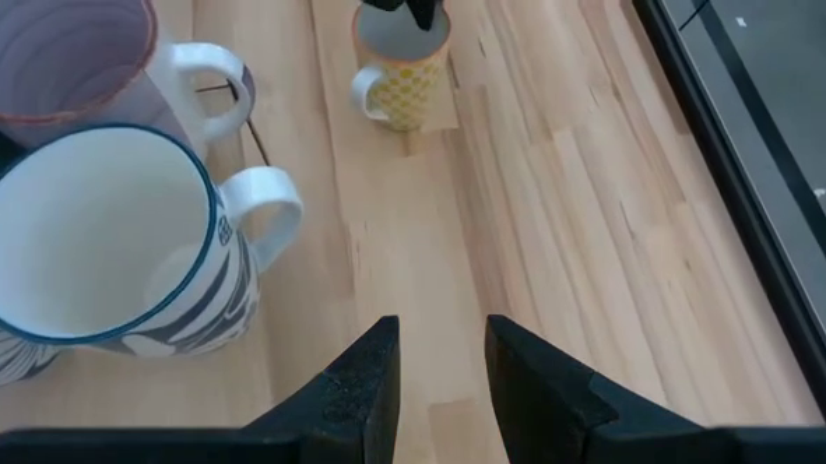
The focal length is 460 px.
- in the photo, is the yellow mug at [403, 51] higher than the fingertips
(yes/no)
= yes
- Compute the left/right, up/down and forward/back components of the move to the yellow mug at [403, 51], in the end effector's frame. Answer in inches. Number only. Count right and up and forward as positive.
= (-0.5, +3.2, +12.7)
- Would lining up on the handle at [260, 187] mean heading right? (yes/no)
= no
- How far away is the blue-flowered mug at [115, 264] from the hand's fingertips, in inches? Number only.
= 5.2
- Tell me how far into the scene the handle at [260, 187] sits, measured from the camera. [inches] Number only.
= 7.1
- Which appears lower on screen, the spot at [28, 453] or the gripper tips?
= the spot at [28, 453]
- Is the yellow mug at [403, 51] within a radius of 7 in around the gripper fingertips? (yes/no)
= no
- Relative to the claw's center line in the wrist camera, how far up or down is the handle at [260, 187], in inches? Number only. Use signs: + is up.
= +0.7
